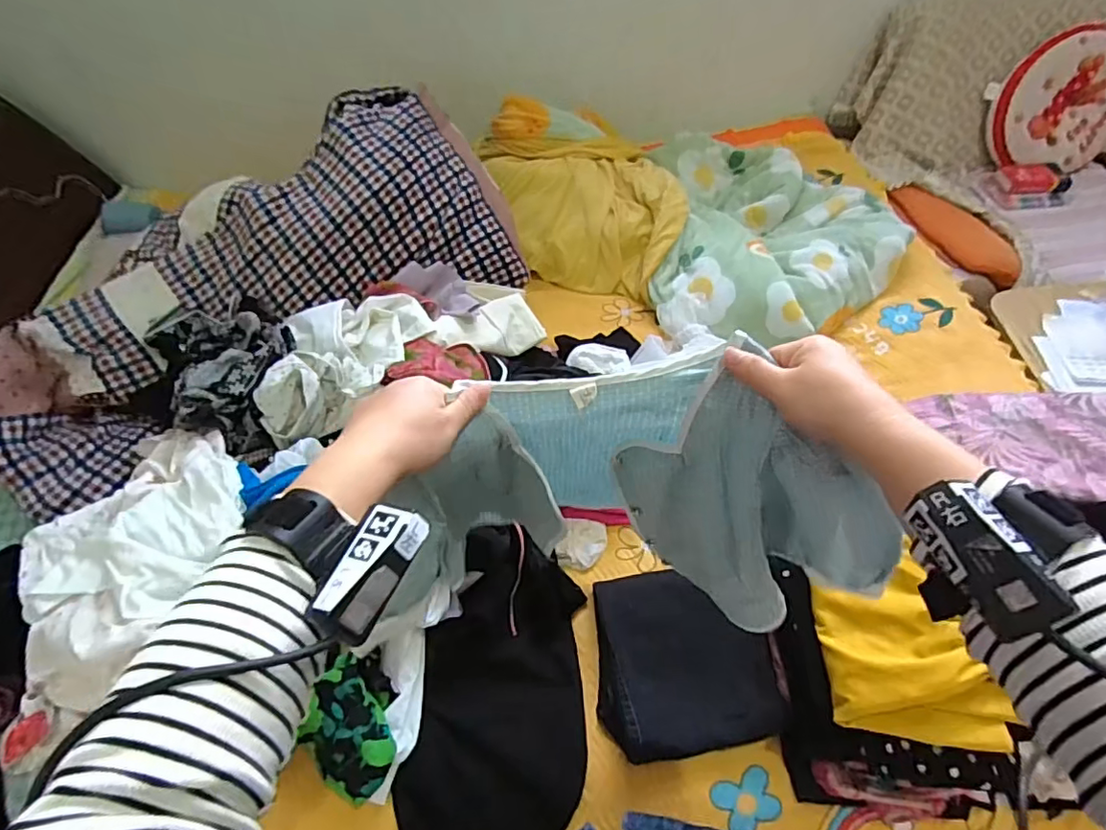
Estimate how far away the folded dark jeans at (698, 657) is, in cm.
86.0
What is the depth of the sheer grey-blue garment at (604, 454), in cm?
53.7
